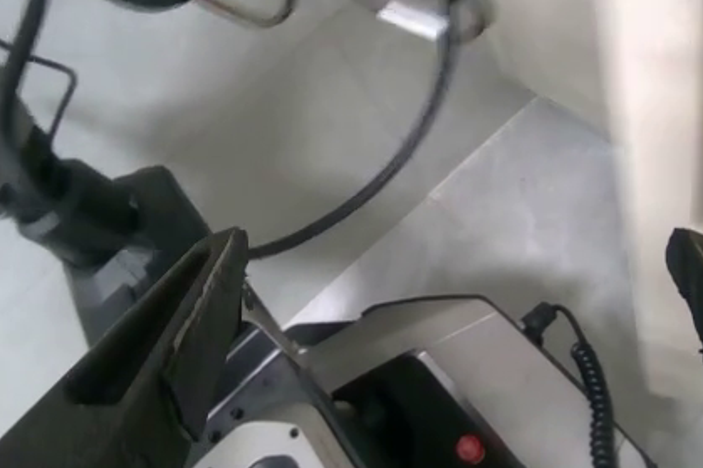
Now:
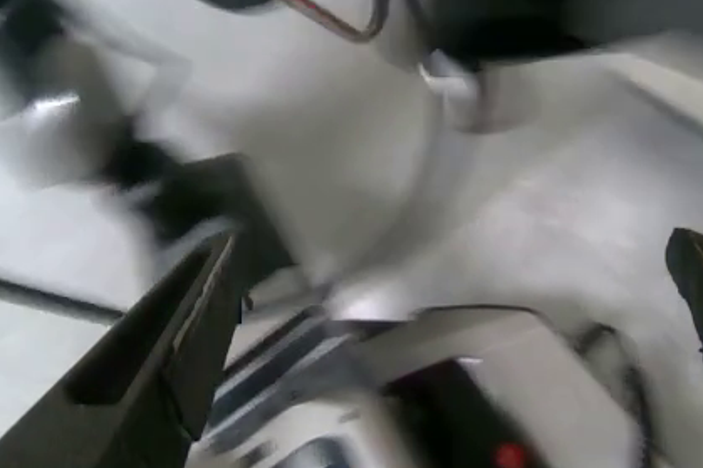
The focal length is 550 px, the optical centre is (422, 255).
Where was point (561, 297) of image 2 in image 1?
[511, 278]
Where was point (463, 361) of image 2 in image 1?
[418, 355]
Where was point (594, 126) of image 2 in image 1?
[531, 100]
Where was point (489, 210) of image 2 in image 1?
[433, 195]
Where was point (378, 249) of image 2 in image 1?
[323, 246]
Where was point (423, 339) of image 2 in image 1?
[373, 338]
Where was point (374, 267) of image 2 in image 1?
[322, 265]
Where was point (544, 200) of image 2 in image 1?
[487, 180]
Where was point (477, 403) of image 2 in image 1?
[432, 398]
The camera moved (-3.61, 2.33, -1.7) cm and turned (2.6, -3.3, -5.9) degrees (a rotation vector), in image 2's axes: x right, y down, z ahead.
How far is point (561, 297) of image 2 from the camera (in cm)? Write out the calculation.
In image 1: (511, 278)
Lens distortion: small
Corrected for the turn = (511, 278) rotated by (-2.6, 3.3, 5.9) degrees = (540, 314)
Parallax in x = 540 − 561 = -21 px
Pixels from centre = 540 − 422 = 118 px
Depth = (focal length × move right − pixels from centre × move ahead) / parallax = (550 × (-3.61) − 118 × (-1.7)) / (-21) = (-1985.5 − (-200.6)) / (-21) = -1784.9 / (-21) = 85.0 cm
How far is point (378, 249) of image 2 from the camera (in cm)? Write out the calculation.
In image 1: (323, 246)
Lens distortion: small
Corrected for the turn = (323, 246) rotated by (-2.6, 3.3, 5.9) degrees = (356, 262)
Parallax in x = 356 − 378 = -22 px
Pixels from centre = 356 − 422 = -66 px
Depth = (focal length × move right − pixels from centre × move ahead) / parallax = (550 × (-3.61) − (-66) × (-1.7)) / (-22) = (-1985.5 − 112.2) / (-22) = -2097.7 / (-22) = 95.3 cm
